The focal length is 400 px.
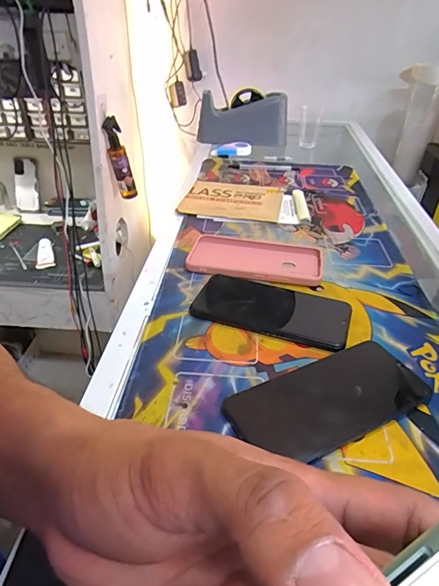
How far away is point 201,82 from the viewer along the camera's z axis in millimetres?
1041

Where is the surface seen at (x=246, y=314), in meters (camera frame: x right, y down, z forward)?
(0.027, 0.022, 0.405)

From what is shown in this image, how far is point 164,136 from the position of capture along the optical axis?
1154mm

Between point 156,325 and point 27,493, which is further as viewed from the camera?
point 156,325

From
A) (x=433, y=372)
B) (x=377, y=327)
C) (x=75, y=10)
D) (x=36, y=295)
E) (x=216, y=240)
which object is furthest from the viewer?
(x=36, y=295)

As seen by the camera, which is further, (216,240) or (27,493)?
(216,240)

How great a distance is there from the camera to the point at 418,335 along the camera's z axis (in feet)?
1.295

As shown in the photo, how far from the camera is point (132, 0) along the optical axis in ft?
3.062

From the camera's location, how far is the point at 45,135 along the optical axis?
1047 mm

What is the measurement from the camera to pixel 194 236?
54.5 centimetres

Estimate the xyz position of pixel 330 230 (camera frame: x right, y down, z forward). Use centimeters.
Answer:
(15.9, -8.9, 57.9)

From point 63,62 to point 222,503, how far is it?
2.968 feet

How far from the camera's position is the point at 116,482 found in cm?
12.0

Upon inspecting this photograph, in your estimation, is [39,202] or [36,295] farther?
[39,202]

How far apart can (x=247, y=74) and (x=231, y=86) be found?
8.7cm

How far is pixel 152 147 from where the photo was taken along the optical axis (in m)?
1.163

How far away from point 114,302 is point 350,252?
607 millimetres

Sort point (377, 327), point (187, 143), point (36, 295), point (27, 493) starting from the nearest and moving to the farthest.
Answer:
point (27, 493) < point (377, 327) < point (36, 295) < point (187, 143)

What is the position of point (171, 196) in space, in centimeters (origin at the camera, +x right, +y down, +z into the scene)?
(-14.6, -29.4, 123.6)

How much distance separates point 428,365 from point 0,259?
101.9cm

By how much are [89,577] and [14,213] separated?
1.281 meters

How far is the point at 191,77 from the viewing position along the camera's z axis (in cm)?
103.8

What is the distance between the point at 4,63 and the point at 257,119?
499mm
